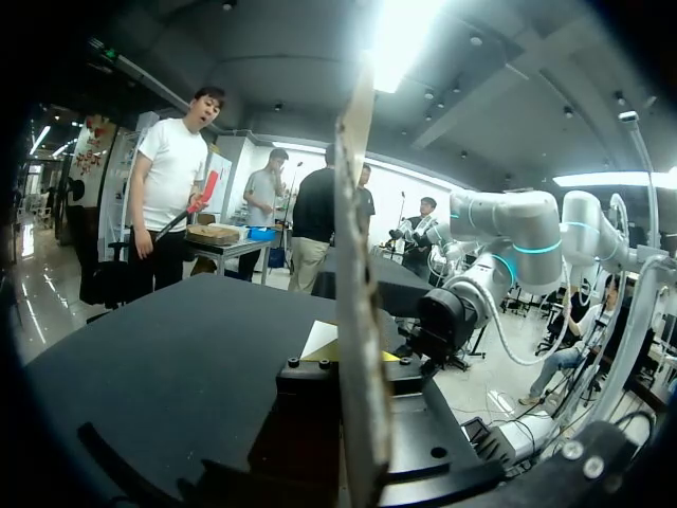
- The surface at (274, 313) from the surface at (436, 122), distance? Reply in plain English.
- Estimated: 11.6 feet.
- which is deeper the surface at (409, 112) or the surface at (488, 410)
Reply in plain English.
- Farther: the surface at (409, 112)
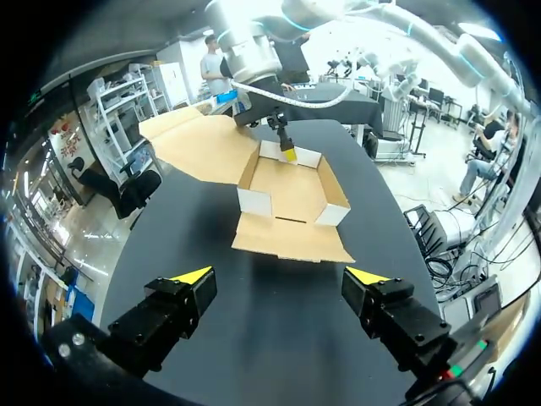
- The surface at (233, 284) from the surface at (350, 117), distance? Reply in plain English.
- Estimated: 4.2 feet.
- which is deeper the surface at (148, 114) or the surface at (233, 284)
Reply in plain English.
- Farther: the surface at (148, 114)
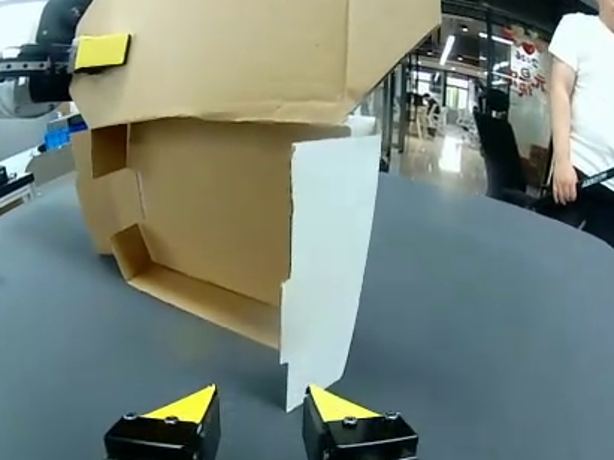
- The surface at (121, 360) from the surface at (229, 112), distance? Reply in plain English.
- Estimated: 0.5 feet.
- which is deeper the surface at (492, 188) or the surface at (229, 112)
Reply in plain English.
- Farther: the surface at (492, 188)
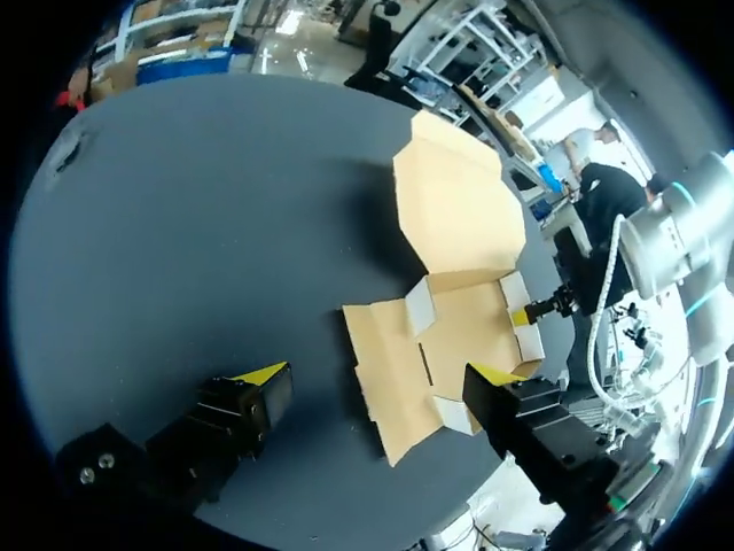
- The surface at (368, 367) from the surface at (345, 78), distance? Reply in plain English.
- Estimated: 9.6 feet.
- which is deeper the surface at (477, 278) or the surface at (345, 78)
Reply in plain English.
- Farther: the surface at (345, 78)
